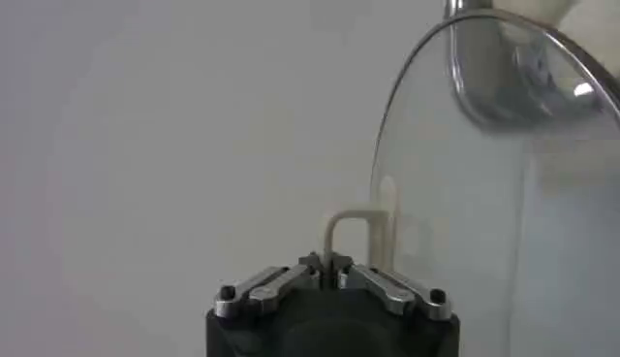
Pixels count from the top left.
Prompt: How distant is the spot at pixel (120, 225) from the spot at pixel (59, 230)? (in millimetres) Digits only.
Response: 113

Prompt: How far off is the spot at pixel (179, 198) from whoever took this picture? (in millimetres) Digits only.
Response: 581

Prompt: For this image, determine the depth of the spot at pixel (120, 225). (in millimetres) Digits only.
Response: 577

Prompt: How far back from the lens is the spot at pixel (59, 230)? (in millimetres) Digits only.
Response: 578

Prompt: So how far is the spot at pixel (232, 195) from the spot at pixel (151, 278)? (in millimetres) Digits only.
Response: 230

